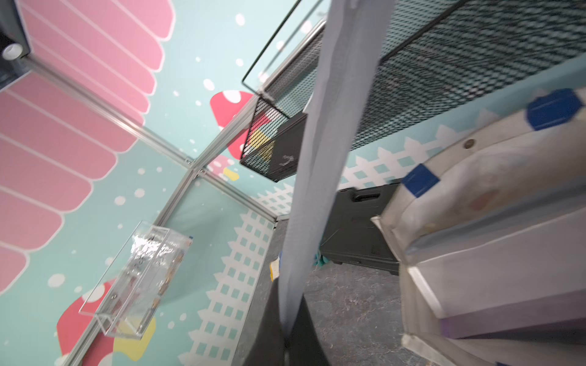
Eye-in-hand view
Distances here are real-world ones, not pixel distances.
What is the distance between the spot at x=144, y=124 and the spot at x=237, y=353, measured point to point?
About 81.2 cm
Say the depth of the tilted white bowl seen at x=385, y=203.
Not found
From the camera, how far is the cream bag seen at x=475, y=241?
About 20.1 cm
